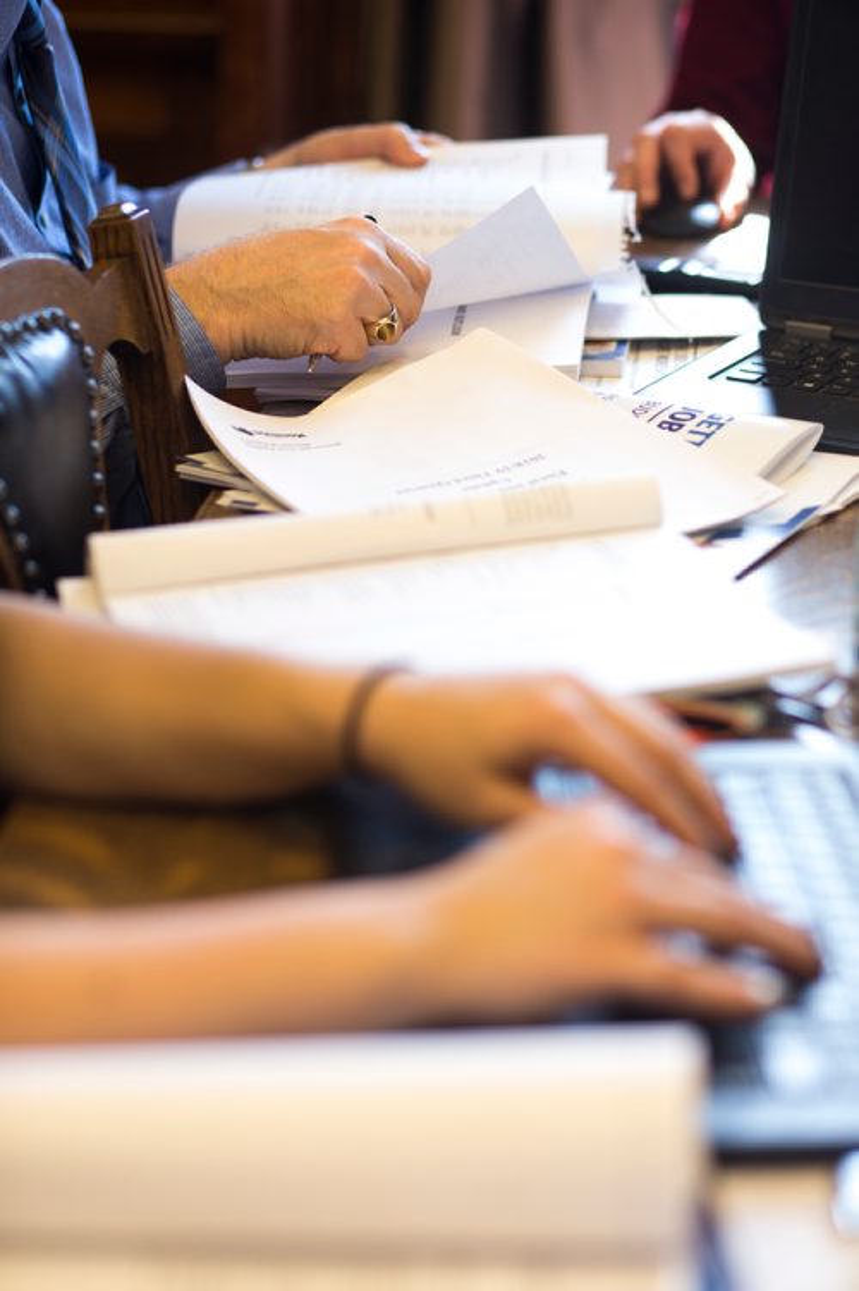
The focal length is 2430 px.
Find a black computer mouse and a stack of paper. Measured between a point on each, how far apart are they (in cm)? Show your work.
Black computer mouse: pixel (679, 214), depth ≈ 172.6 cm
Stack of paper: pixel (473, 440), depth ≈ 120.3 cm
Difference in the image plane ≈ 25.7 cm
Depth difference = 172.6 - 120.3 = 52.3 cm
Straight-line distance = √(difference in the image plane² + depth difference²) = √(25.7² + 52.3²) = 58.3 cm
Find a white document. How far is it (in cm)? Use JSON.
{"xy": [456, 593], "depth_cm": 102.9}
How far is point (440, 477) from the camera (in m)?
1.17
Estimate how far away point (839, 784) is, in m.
0.92
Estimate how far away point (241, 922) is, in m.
0.81
